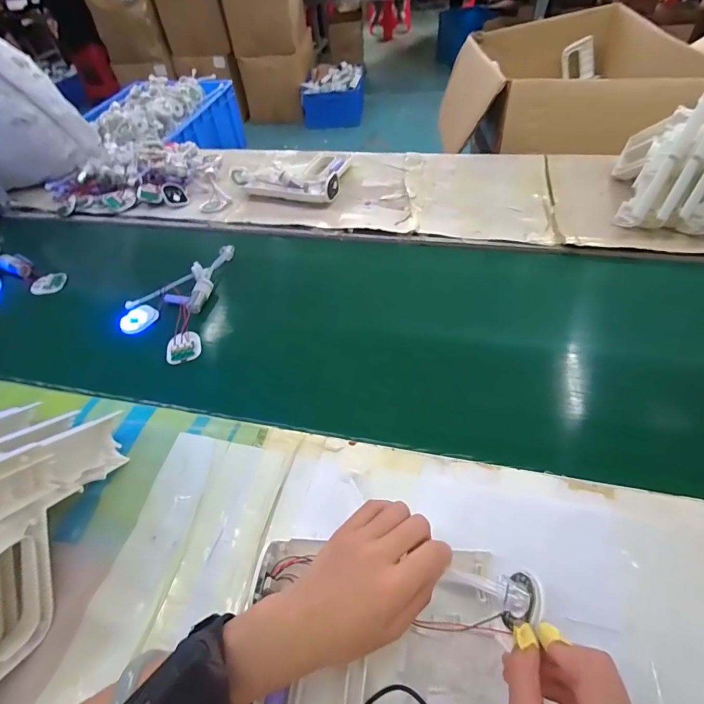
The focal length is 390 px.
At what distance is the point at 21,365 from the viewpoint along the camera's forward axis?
123.5cm

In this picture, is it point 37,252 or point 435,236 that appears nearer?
point 435,236

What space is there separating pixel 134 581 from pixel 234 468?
5.41 inches

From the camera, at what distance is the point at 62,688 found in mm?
341

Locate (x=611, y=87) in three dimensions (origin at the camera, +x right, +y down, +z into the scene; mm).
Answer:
(513, -522, 777)

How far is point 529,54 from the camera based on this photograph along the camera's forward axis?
139.9 cm

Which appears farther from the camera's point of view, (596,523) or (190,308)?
(190,308)

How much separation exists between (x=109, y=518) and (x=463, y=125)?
1.08m

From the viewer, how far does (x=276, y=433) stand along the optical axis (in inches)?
18.99

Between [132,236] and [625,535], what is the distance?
131.3 cm

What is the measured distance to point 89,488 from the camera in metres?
0.47

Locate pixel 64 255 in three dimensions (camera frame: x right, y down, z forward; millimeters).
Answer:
(-787, -264, 1076)

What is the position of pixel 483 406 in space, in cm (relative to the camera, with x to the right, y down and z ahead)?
(25.7, 10.7, 76.9)

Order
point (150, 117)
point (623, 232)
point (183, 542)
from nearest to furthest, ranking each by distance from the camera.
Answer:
point (183, 542), point (623, 232), point (150, 117)

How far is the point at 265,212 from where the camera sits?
2.731ft

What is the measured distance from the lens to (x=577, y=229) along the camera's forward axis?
718 millimetres

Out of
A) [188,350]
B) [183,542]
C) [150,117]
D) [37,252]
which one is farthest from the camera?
[150,117]

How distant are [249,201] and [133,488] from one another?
2.106ft

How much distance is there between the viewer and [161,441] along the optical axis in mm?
483

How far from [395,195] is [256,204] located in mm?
301

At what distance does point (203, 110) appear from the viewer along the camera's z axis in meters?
1.26

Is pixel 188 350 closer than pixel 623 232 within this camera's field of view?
Yes

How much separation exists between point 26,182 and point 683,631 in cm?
133.8
